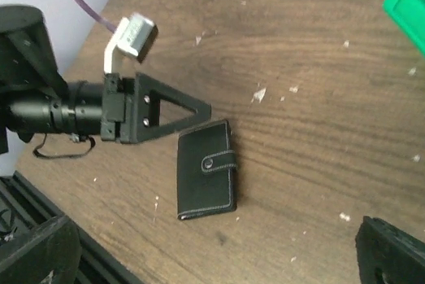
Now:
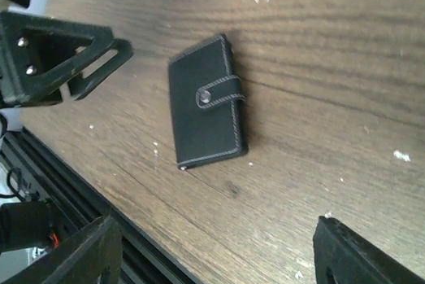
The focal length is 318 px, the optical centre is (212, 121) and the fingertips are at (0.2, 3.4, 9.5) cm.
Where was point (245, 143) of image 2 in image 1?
[235, 202]
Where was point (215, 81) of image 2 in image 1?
[217, 152]
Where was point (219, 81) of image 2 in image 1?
[220, 153]
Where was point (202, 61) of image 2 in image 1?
[208, 137]
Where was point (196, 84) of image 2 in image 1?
[202, 153]
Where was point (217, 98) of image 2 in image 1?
[217, 166]
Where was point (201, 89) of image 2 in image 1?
[206, 157]
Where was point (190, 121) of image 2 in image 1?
[193, 181]
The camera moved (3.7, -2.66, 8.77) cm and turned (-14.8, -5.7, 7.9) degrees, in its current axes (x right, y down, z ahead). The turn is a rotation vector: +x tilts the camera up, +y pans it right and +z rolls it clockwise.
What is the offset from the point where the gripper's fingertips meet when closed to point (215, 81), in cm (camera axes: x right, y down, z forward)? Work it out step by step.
Match in image 1: (217, 152)
Lens distortion: small
Corrected for the turn = (217, 152) rotated by (14.8, 5.7, -7.9) degrees = (248, 66)
Parallax in x = 248 - 215 = 33 px
Pixels from centre = 248 - 212 = 36 px
Depth = (focal length · move right - pixels from centre · move ahead) / parallax = (318 · 3.7 - 36 · 8.77) / 33 = (1176.6 - 315.72) / 33 = 860.88 / 33 = 26.1 cm
Right of the camera = (x - centre x) · depth / focal length = (215 - 212) · 26.1 / 318 = 0.2 cm
Down from the camera = (y - centre y) · depth / focal length = (81 - 121) · 26.1 / 318 = -3.3 cm
Offset = (right, down, depth) - fingertips = (0.2, -3.3, 26.1) - (0.2, 3.4, 9.5) = (0.0, -6.7, 16.6) cm
Would closing now pinch that exact spot? no
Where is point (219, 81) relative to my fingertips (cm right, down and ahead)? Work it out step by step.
Match in image 1: (220, 153)
Lens distortion: small
Corrected for the turn = (220, 153) rotated by (14.8, 5.7, -7.9) degrees = (251, 67)
Parallax in x = 251 - 219 = 32 px
Pixels from centre = 251 - 212 = 39 px
Depth = (focal length · move right - pixels from centre · move ahead) / parallax = (318 · 3.7 - 39 · 8.77) / 32 = (1176.6 - 342.03) / 32 = 834.57 / 32 = 26.1 cm
Right of the camera = (x - centre x) · depth / focal length = (219 - 212) · 26.1 / 318 = 0.6 cm
Down from the camera = (y - centre y) · depth / focal length = (81 - 121) · 26.1 / 318 = -3.3 cm
Offset = (right, down, depth) - fingertips = (0.6, -3.3, 26.1) - (0.2, 3.4, 9.5) = (0.4, -6.7, 16.6) cm
Would closing now pinch that exact spot? no
